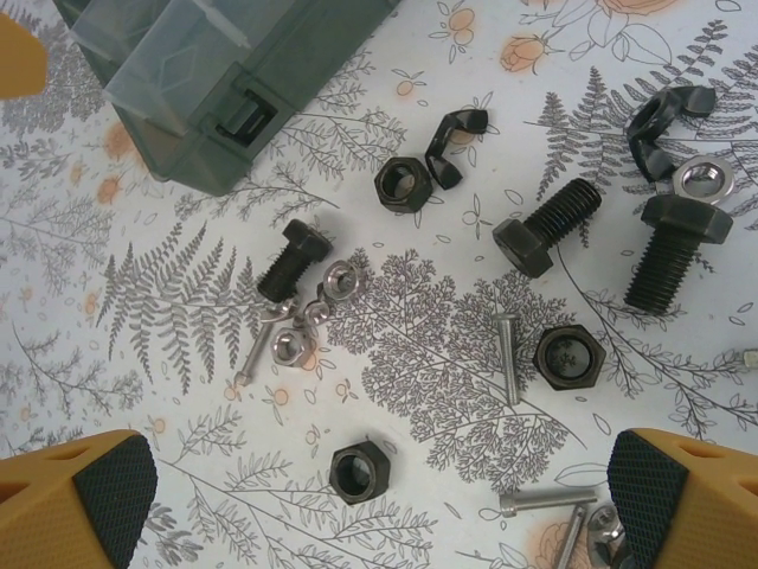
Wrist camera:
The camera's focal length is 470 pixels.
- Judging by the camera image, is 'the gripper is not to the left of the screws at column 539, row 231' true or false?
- false
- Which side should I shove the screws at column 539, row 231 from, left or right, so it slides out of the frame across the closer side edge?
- left
